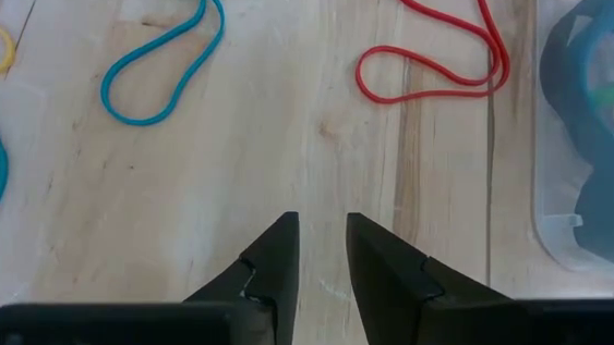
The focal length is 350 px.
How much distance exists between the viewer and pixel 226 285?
0.201ft

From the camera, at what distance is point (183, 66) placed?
5.95 inches

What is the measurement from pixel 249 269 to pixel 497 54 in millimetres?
172

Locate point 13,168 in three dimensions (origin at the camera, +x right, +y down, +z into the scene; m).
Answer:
(-0.113, -0.002, 0.132)

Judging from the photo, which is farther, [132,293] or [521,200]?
[521,200]

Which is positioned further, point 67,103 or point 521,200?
point 521,200

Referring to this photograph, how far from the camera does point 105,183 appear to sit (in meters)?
0.136

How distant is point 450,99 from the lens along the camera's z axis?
6.66 inches

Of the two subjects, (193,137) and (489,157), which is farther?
(489,157)

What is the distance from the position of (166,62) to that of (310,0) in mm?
73

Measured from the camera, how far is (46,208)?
13.1 centimetres

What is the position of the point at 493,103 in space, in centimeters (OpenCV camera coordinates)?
(9.0, -3.3, 17.2)

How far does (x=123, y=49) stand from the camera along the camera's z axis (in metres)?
0.148

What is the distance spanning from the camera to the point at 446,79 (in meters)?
0.171

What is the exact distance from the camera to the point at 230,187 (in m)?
0.144

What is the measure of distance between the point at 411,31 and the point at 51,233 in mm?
179

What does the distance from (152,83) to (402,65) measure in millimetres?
113
